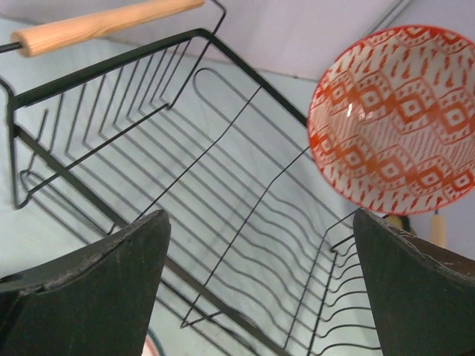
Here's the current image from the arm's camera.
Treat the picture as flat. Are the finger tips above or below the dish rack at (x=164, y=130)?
Below.
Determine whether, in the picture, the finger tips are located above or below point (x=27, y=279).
Above.
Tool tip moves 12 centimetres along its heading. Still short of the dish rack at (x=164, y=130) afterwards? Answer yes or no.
Yes.
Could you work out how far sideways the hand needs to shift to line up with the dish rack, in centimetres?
15.2 centimetres to the left.
